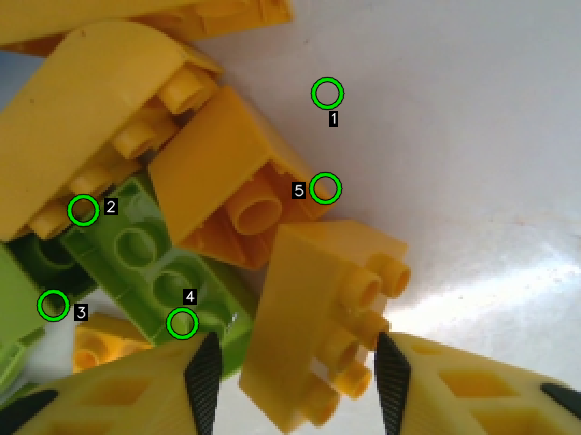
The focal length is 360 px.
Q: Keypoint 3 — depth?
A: Keypoint 3 sits about 3.8 in away.
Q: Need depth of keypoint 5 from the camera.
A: It's roughly 4.2 in from the lens.
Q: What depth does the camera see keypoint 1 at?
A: The depth is 3.9 in.
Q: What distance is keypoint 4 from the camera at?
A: It's roughly 4.4 in from the lens.
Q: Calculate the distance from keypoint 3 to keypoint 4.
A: roughly 1.4 in
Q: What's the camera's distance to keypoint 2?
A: It's roughly 4.0 in from the lens.
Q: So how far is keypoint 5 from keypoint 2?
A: About 2.7 in apart.
